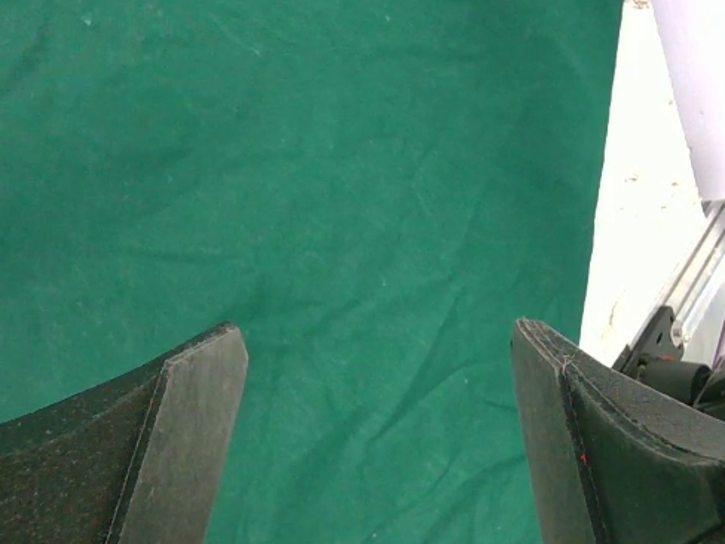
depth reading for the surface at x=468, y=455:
41 centimeters.
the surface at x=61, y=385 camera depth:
25 centimeters.
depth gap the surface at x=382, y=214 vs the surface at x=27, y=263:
12 centimeters.
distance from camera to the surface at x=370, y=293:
36 centimeters.
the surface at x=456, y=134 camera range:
40 centimeters.
